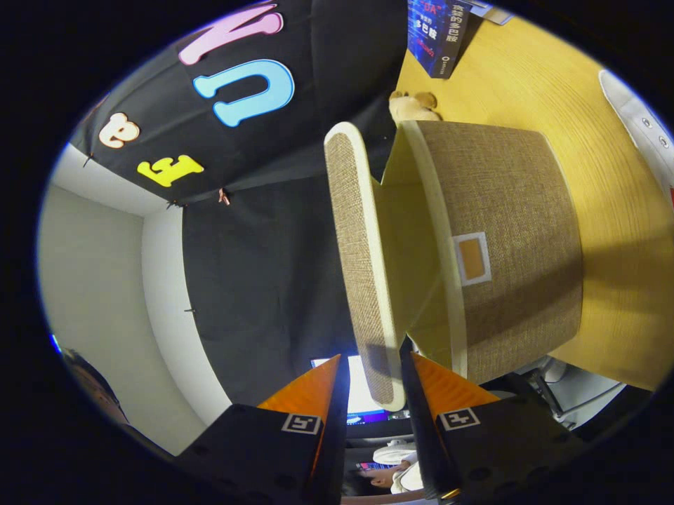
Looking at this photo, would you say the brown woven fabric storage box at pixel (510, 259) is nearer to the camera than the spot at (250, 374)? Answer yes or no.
Yes.
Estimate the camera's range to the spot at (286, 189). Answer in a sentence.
It's roughly 48.4in from the lens.
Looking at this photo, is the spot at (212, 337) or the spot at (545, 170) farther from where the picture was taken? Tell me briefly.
The spot at (212, 337).
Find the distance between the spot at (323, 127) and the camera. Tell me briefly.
Estimated at 34.7in.
